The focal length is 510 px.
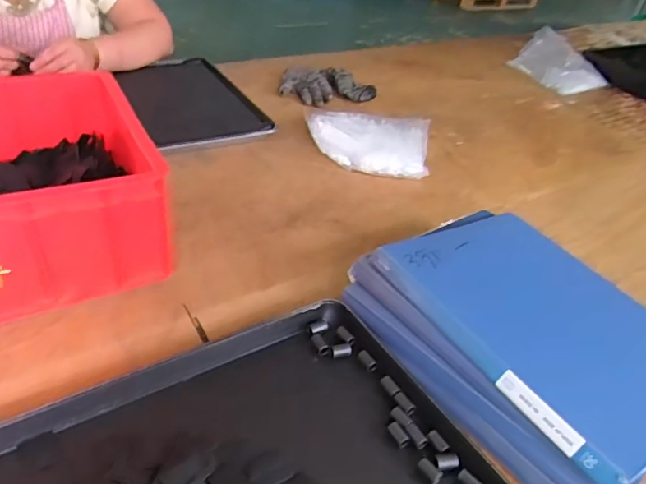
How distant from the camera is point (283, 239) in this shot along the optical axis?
0.69 m

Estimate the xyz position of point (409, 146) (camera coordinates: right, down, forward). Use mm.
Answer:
(146, -161, 860)

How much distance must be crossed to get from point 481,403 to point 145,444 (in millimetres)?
300

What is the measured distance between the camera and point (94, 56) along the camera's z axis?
956 mm

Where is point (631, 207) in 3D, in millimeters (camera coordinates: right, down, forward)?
(486, -54, 801)

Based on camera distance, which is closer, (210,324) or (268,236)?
(210,324)

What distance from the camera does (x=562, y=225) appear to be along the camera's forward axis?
0.77m

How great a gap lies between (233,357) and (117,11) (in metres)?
0.88

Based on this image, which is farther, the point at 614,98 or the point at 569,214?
the point at 614,98

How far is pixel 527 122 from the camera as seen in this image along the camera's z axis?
1.06 meters

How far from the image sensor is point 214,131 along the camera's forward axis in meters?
0.90

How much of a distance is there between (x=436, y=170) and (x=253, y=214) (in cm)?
34.7

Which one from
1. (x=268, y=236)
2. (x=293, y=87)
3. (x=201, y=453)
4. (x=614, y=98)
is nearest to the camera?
(x=201, y=453)

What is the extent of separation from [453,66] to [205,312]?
3.342 ft

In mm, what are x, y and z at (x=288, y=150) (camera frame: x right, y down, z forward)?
(-59, -153, 858)

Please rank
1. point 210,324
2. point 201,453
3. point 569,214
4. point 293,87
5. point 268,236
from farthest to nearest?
point 293,87, point 569,214, point 268,236, point 210,324, point 201,453

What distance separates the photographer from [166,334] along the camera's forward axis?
1.775ft

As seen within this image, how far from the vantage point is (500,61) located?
1.37 m

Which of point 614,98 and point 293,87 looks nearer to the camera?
point 293,87

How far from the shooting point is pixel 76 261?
526mm

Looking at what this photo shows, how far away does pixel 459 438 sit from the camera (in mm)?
452

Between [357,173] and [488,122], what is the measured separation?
37.6 centimetres

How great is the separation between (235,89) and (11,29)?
17.26 inches
